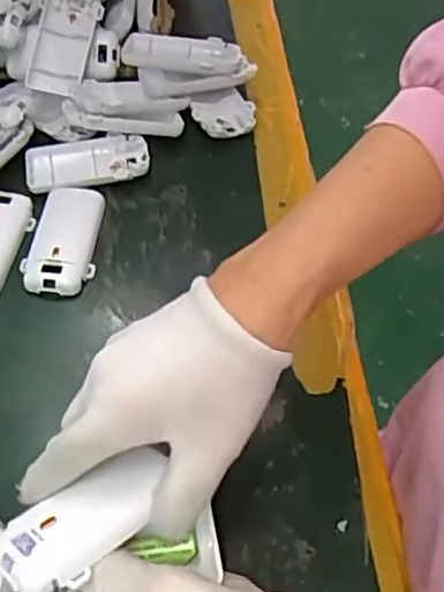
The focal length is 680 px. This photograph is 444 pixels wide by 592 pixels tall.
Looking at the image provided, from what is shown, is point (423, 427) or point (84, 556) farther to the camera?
point (423, 427)

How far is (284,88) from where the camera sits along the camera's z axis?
58.5 centimetres

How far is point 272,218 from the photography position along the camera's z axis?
0.519m

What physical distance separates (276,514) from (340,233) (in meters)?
0.161

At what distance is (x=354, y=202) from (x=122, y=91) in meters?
0.294

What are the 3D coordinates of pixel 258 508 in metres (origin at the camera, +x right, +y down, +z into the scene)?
(0.019, 0.118, 0.380)

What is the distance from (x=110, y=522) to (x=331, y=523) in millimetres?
132

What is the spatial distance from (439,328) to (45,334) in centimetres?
95.3

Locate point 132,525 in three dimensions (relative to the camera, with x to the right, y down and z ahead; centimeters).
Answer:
(-4.2, 10.6, 30.8)

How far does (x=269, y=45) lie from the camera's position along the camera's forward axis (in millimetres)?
622

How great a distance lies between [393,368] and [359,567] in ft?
3.090

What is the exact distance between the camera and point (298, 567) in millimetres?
363

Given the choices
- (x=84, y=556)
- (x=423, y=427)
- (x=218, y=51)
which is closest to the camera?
(x=84, y=556)

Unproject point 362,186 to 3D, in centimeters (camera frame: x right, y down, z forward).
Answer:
(6.5, -5.2, 33.4)

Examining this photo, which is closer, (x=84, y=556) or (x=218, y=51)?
(x=84, y=556)

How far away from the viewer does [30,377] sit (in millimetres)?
422

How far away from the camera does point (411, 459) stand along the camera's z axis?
0.353 meters

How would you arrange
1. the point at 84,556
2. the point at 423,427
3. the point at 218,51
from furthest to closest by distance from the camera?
the point at 218,51 > the point at 423,427 > the point at 84,556

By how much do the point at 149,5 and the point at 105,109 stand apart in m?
0.118

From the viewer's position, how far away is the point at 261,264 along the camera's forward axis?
0.319 metres

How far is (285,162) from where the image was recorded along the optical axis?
1.764 feet

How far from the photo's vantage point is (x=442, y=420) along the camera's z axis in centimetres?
32.1
